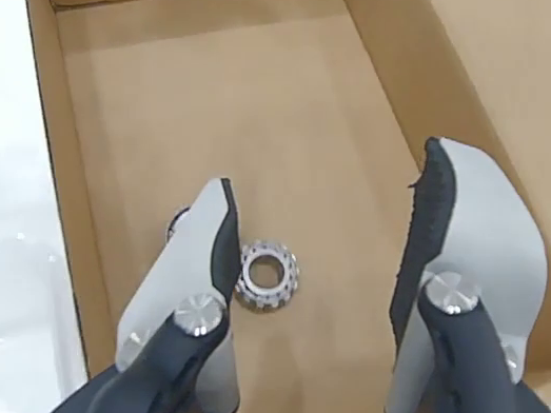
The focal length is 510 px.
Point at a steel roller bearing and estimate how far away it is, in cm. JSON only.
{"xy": [253, 294], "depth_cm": 26.3}
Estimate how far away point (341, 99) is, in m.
0.328
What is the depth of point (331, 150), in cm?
31.2
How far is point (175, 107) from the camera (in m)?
0.308
